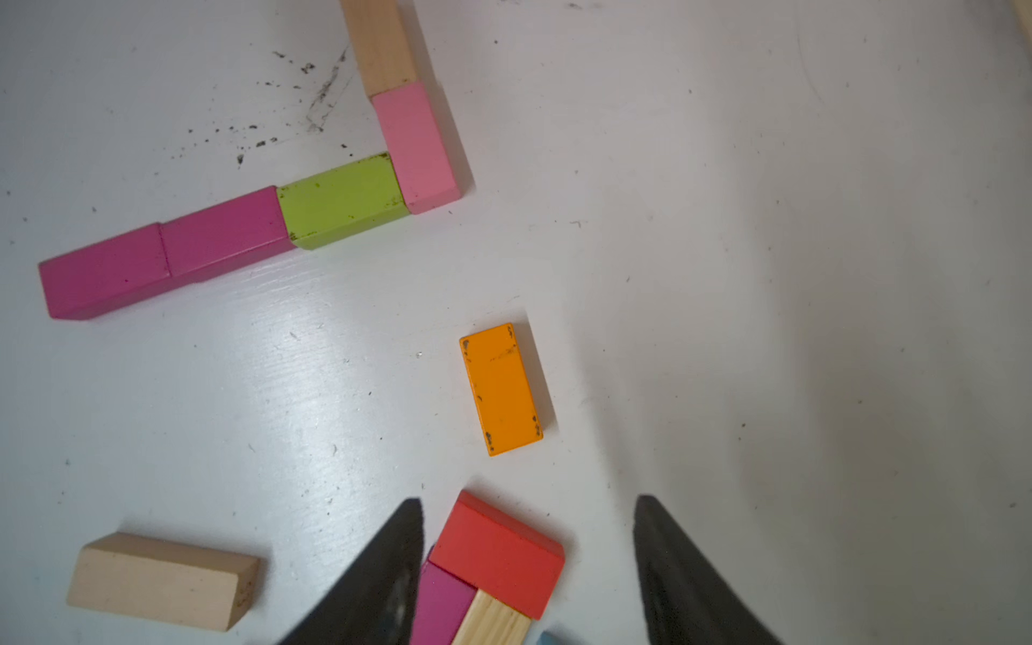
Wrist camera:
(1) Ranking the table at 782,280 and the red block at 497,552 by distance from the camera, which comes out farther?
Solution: table
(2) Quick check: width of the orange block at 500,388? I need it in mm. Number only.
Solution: 29
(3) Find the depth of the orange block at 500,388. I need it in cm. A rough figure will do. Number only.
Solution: 18
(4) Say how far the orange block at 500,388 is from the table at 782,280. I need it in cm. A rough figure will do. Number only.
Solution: 18
